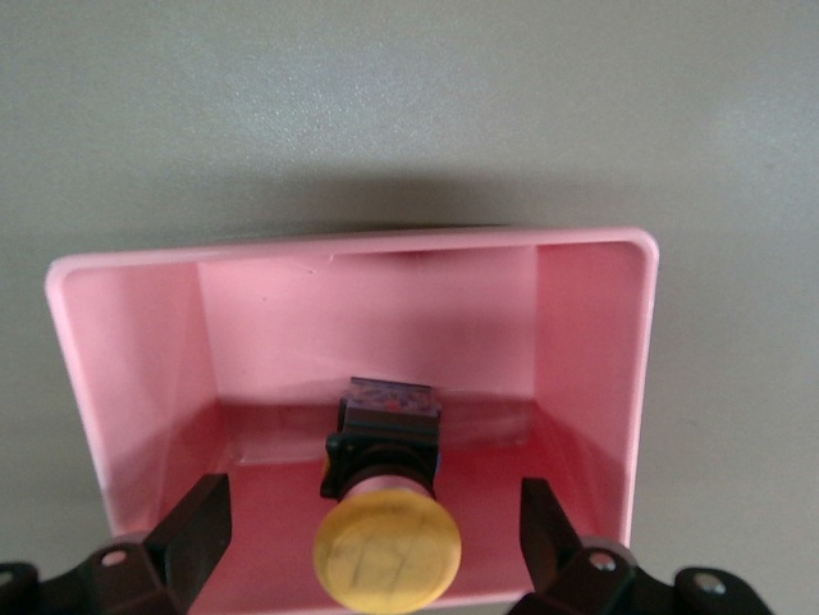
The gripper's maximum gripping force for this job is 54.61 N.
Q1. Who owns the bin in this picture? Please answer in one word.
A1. Unknown

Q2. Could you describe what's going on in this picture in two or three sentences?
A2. A pink rectangular bin sits on a plain grey surface. Inside it is a part with a round yellow cap and a black body, and two black gripper fingers reach in from the bottom of the view.

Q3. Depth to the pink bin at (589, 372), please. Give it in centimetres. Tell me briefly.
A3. It's roughly 15.7cm from the lens.

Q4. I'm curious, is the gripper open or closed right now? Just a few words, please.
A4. It is open.

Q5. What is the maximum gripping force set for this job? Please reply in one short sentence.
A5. The maximum gripping force is 54.61 N.

